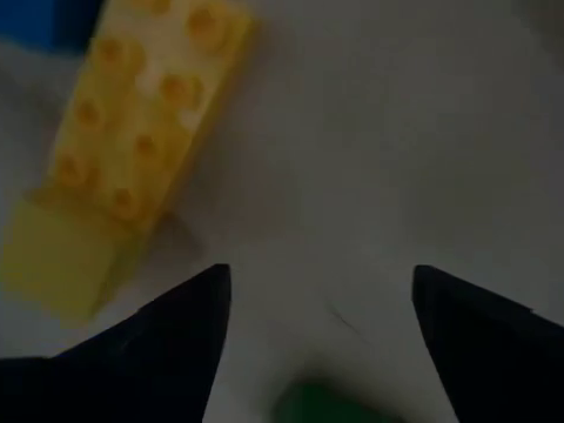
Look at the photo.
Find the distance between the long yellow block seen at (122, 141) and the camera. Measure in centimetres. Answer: approx. 9.6 cm
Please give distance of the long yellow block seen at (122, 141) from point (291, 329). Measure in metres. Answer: approx. 0.084 m
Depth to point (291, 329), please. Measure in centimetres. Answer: approx. 13.6 cm
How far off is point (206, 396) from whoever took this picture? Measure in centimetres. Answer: approx. 8.8 cm
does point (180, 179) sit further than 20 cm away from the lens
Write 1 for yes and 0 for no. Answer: 0
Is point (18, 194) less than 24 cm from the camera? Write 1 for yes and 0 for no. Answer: 1
